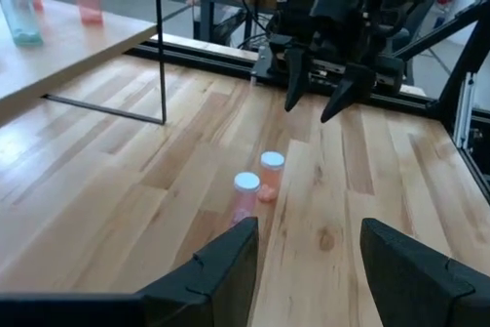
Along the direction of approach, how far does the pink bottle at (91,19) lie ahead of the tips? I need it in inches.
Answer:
The pink bottle at (91,19) is 12.2 in ahead.
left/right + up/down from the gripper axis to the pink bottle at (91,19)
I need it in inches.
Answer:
The gripper should go 9.5 in to the left and 4.2 in up.
